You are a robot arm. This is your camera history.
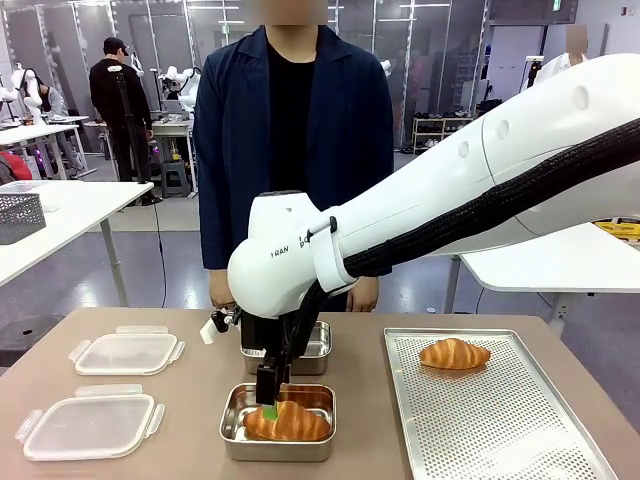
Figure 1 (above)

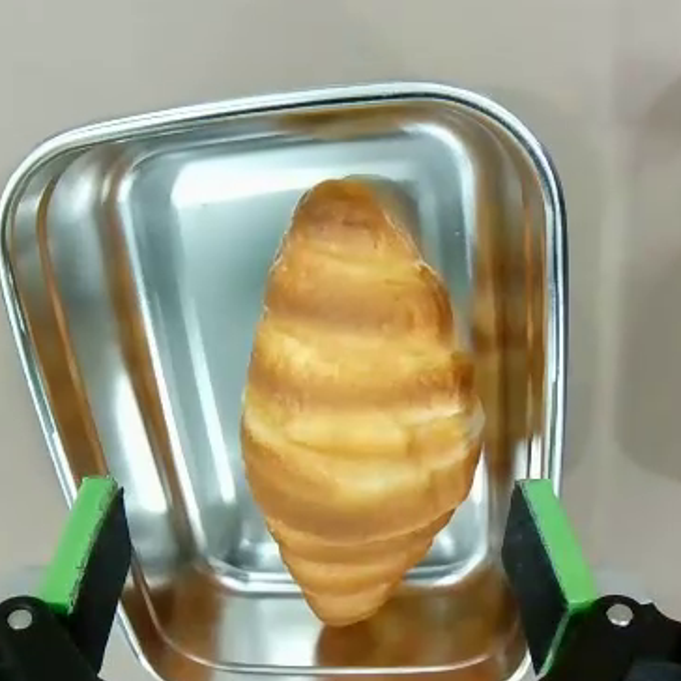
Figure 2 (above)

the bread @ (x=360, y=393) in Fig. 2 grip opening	6.4 cm
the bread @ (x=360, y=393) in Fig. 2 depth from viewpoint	16.5 cm
